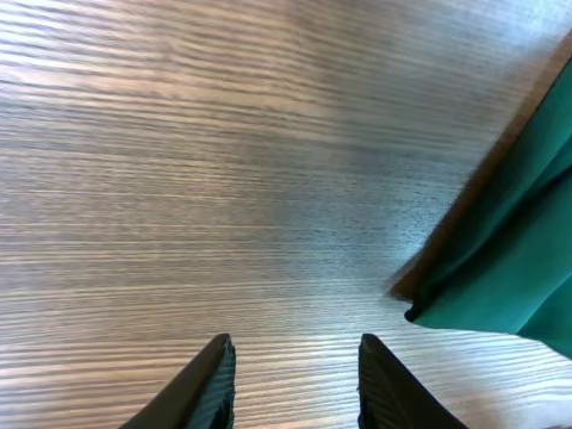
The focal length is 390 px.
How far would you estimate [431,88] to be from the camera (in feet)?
0.544

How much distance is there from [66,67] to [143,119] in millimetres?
28

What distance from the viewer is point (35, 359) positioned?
0.623 feet

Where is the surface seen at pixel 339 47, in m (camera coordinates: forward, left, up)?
(0.146, -0.020, 0.064)

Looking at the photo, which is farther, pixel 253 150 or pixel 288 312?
pixel 288 312

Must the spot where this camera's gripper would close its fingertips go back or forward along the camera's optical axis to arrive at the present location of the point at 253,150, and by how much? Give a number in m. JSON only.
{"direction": "forward", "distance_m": 0.065}

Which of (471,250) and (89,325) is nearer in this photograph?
(89,325)

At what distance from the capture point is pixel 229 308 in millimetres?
204

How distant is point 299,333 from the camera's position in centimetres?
23.2

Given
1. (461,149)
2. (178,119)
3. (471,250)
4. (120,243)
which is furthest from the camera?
(471,250)

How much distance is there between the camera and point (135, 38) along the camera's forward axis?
0.128 m

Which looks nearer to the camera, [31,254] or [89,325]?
[31,254]

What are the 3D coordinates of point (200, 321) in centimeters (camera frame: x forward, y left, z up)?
(20.5, 4.5, -5.6)

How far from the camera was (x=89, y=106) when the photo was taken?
5.35 inches

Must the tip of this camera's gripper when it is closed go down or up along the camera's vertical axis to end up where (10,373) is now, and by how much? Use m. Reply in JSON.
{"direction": "down", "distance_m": 0.043}

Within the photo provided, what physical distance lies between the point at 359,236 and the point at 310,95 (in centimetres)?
8.1

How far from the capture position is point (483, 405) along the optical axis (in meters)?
0.367

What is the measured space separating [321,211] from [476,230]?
9.4cm

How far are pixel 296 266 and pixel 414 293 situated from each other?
0.288 ft

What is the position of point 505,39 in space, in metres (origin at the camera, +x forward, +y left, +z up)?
(0.162, -0.095, 0.075)

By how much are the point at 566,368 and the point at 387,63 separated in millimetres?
394

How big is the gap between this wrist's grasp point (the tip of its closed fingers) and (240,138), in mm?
91

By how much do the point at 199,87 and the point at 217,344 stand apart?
9.5cm

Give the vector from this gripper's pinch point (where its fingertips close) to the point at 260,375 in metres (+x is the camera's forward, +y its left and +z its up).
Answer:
(0.149, 0.019, -0.068)

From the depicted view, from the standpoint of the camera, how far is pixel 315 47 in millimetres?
144

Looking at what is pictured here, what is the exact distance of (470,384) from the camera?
13.14 inches

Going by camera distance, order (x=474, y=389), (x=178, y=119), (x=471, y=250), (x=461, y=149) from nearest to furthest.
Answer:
1. (x=178, y=119)
2. (x=461, y=149)
3. (x=471, y=250)
4. (x=474, y=389)
